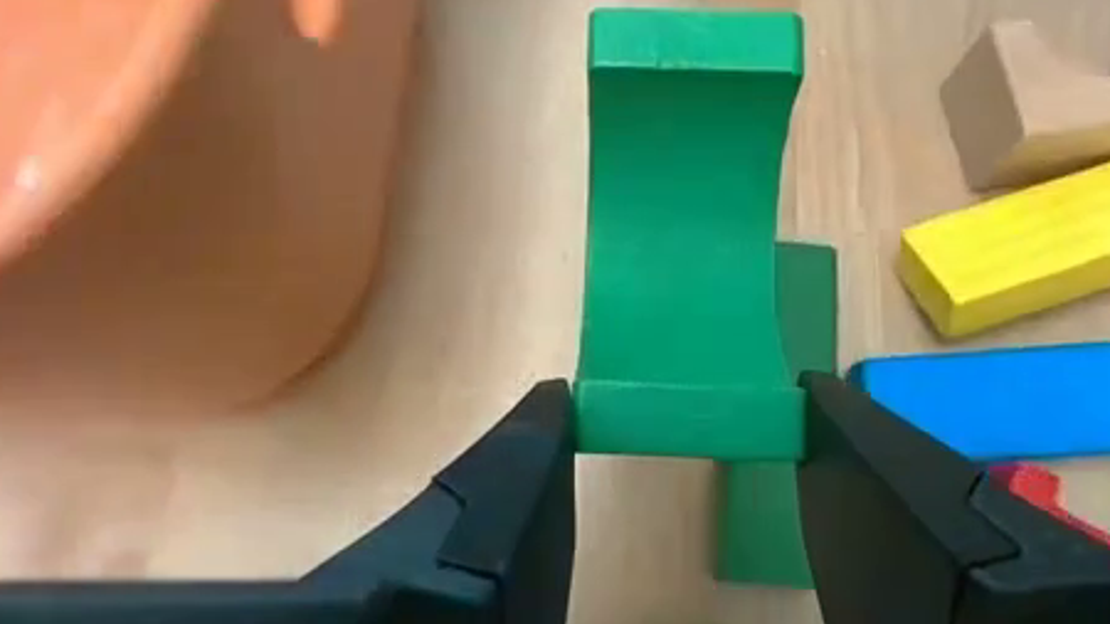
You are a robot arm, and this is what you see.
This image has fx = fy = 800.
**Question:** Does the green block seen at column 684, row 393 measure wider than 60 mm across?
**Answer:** nope

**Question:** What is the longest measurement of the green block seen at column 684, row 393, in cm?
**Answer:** 5.9 cm

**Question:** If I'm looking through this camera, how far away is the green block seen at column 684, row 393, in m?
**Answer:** 0.098 m

